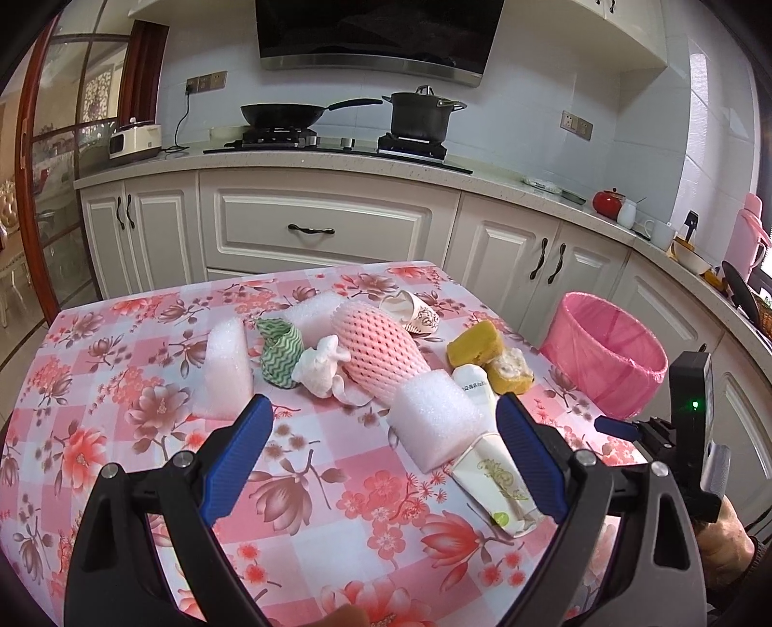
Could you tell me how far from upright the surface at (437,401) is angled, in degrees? 85
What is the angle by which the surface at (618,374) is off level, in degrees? 89
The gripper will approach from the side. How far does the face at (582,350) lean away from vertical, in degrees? 2
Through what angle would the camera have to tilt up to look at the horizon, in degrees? 33
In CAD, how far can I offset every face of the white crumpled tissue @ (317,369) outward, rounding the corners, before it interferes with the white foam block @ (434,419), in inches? 1.5
